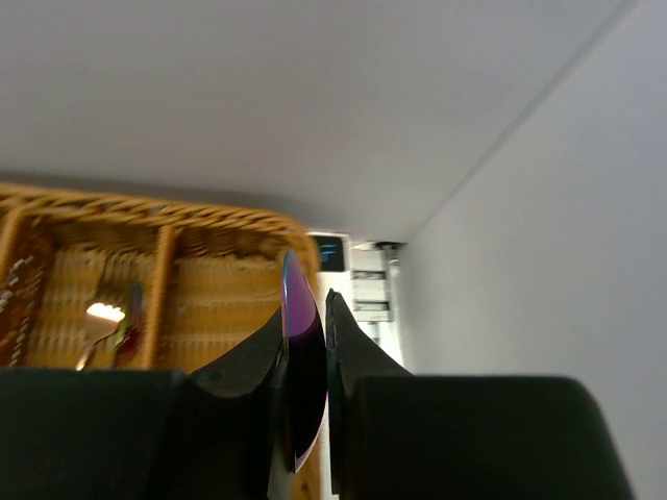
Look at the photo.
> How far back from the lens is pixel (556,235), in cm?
20.8 centimeters
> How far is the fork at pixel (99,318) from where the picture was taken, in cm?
28.4 centimeters
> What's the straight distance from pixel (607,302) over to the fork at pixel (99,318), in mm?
305 millimeters
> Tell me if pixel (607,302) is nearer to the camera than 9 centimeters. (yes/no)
No
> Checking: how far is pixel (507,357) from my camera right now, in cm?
24.0 centimeters
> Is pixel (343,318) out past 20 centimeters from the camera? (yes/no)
No
